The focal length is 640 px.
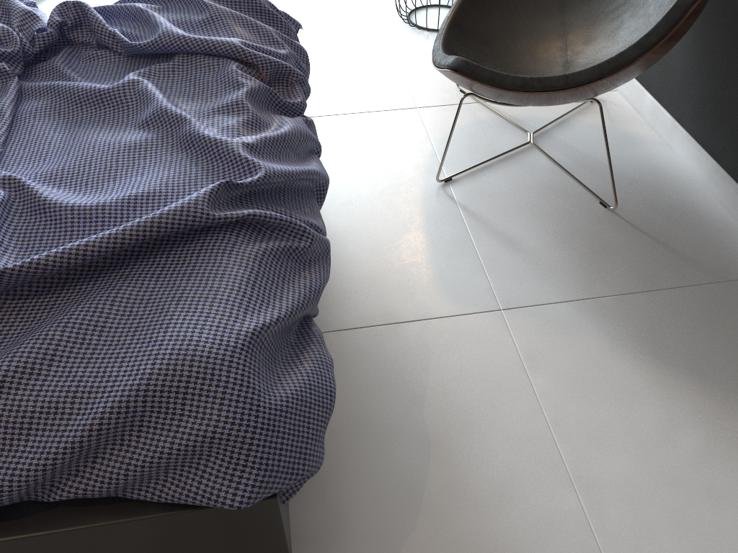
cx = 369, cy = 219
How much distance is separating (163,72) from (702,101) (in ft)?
5.65

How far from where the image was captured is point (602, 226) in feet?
6.60

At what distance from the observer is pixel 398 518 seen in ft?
4.34

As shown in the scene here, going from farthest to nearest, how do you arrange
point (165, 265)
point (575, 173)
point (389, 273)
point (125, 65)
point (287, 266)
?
point (575, 173) > point (389, 273) > point (125, 65) > point (287, 266) > point (165, 265)

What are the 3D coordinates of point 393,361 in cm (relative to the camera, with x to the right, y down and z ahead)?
(6, 36, 162)

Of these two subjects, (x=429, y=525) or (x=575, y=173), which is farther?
(x=575, y=173)

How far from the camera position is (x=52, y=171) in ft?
4.50

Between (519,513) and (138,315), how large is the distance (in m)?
0.87

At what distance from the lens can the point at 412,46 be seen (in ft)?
9.73

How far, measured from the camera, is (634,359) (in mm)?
1625

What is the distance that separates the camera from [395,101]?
8.50 ft

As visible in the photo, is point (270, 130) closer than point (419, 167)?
Yes

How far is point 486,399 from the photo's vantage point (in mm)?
1538

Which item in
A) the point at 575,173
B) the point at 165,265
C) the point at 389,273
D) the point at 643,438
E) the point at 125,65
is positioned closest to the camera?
the point at 165,265

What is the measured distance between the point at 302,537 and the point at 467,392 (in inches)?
20.0

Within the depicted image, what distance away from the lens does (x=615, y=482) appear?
4.53 feet

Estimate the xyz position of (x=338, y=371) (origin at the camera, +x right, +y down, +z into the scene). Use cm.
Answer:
(-8, 38, 160)

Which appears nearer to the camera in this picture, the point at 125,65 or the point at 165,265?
the point at 165,265

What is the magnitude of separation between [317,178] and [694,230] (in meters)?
1.25

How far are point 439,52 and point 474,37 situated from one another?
0.30 meters

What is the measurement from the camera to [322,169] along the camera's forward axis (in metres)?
1.55

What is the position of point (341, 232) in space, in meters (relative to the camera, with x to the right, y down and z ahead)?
(-0.08, 0.04, 1.99)

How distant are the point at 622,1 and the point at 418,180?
0.93 m
